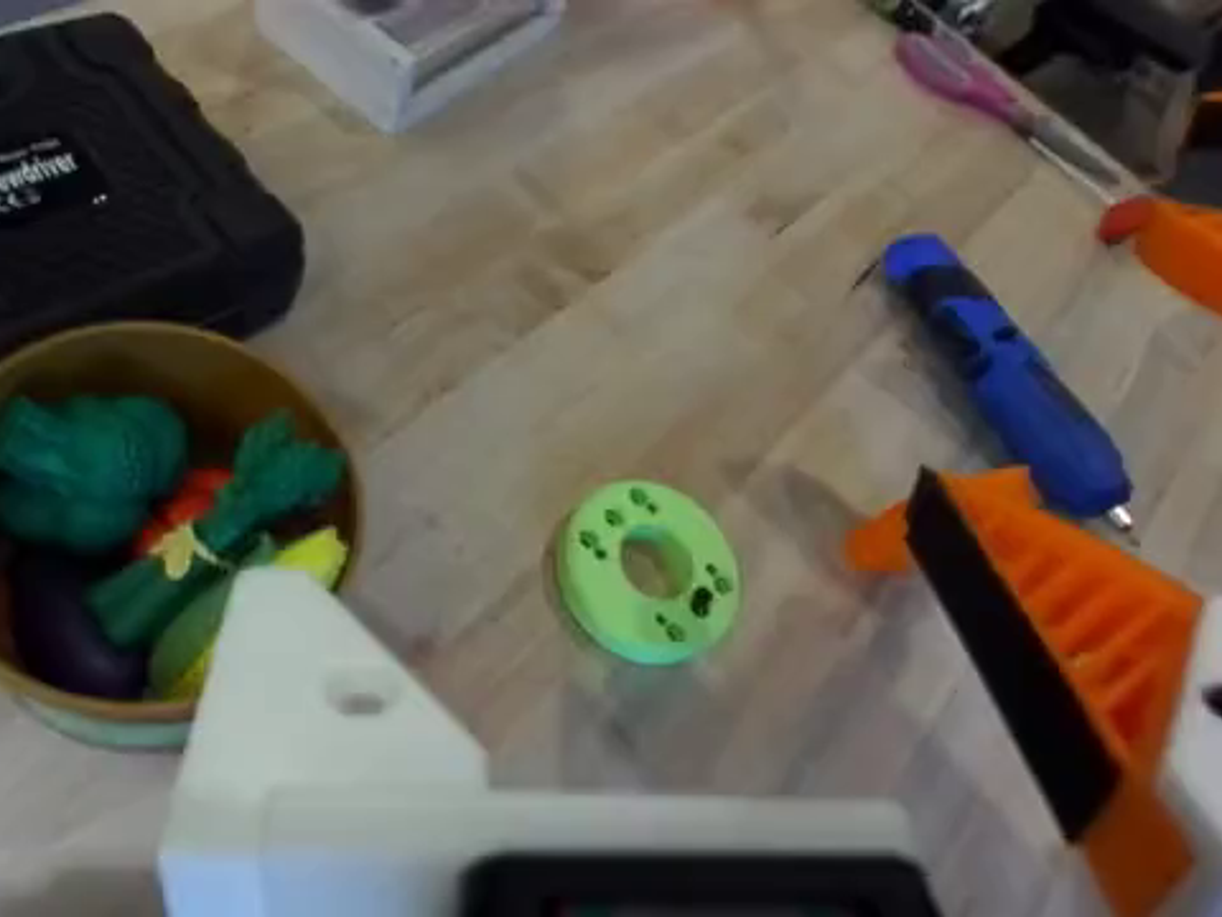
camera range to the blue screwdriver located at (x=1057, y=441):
53.0 cm
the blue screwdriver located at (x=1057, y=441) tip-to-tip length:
22.1 cm
